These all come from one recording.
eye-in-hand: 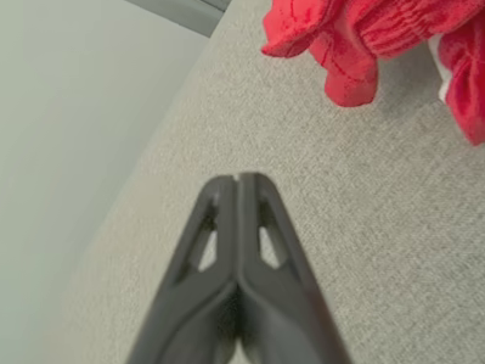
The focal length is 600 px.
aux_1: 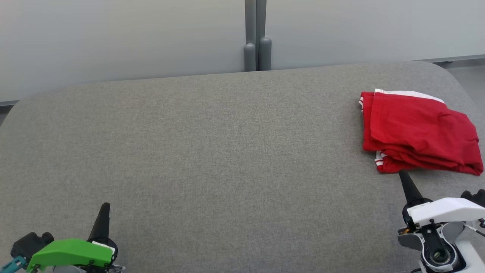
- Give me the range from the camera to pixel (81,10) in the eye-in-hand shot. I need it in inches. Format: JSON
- {"estimate_in": 26.9}
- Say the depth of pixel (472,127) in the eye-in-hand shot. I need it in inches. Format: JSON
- {"estimate_in": 6.3}
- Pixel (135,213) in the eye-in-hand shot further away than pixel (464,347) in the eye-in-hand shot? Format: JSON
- {"estimate": true}
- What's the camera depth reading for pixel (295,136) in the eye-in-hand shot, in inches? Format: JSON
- {"estimate_in": 10.1}
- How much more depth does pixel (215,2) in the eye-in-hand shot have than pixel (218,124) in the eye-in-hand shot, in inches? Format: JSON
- {"estimate_in": 15.6}
